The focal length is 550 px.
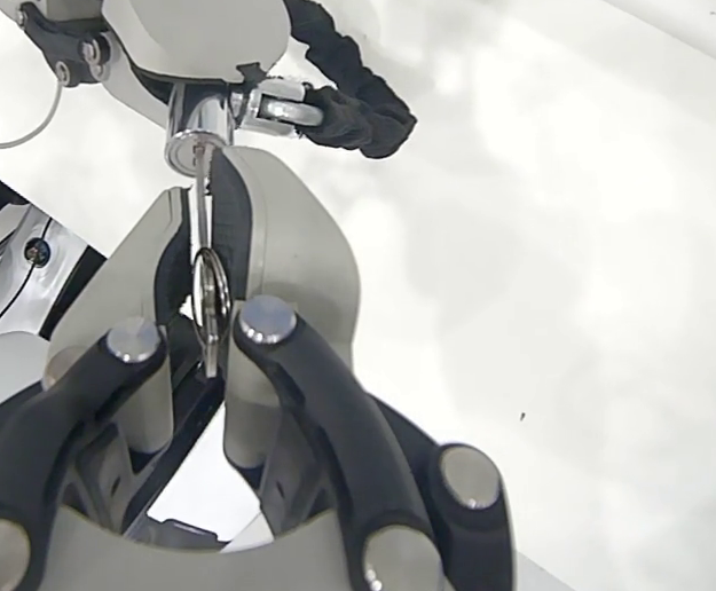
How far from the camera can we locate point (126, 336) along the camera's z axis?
0.273 ft

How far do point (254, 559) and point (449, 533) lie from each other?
0.024 metres

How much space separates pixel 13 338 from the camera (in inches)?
18.75

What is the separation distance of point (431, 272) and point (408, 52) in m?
0.164

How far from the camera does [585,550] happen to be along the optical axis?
0.514 meters

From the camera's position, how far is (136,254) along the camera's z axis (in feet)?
0.330

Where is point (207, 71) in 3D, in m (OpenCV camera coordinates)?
(-0.038, -0.058, 0.133)

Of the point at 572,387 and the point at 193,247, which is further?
the point at 572,387

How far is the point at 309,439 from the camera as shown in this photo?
0.079 m

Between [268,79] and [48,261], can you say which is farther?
[48,261]

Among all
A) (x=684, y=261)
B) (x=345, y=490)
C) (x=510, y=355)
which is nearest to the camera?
(x=345, y=490)

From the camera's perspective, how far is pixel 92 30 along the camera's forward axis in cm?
15.9

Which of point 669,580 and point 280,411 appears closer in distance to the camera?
point 280,411

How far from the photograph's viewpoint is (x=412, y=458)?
0.085 meters

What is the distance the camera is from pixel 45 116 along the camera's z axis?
426 mm

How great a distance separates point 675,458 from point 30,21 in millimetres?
507

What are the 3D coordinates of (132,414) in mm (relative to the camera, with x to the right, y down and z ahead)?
(-34, 18, 80)

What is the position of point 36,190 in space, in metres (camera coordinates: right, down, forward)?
(-0.299, -0.091, 0.455)

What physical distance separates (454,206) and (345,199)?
3.11 inches

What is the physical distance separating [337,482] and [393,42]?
0.365 m

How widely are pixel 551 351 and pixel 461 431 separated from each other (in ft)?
0.319

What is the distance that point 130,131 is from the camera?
42.4 centimetres

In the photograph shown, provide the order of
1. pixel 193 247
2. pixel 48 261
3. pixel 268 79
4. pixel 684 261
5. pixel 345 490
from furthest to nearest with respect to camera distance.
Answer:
pixel 48 261
pixel 684 261
pixel 268 79
pixel 193 247
pixel 345 490
